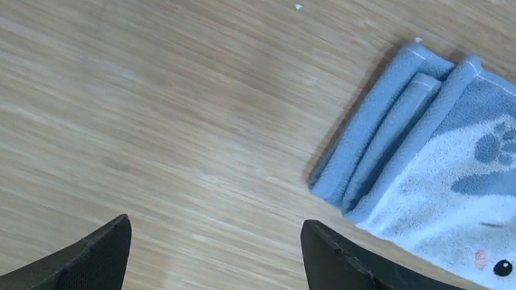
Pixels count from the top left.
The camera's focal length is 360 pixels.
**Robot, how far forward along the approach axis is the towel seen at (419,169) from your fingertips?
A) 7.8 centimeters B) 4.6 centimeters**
A

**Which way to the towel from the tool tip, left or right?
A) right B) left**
A

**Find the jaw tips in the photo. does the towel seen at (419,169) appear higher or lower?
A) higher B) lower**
A

